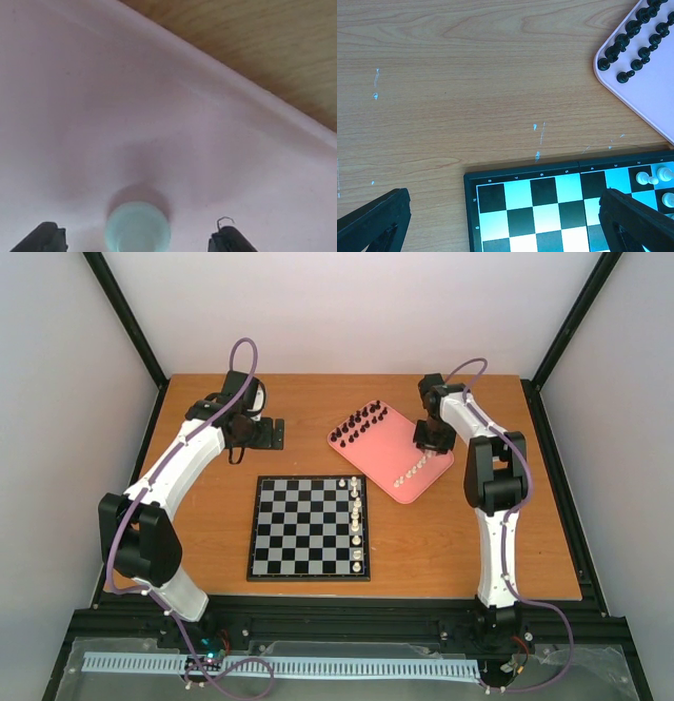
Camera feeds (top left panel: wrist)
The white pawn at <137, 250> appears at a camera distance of 97 mm.
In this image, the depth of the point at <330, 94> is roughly 103 mm.
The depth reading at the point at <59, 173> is 104 mm.
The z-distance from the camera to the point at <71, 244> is 111 mm.
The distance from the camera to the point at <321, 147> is 100 mm.
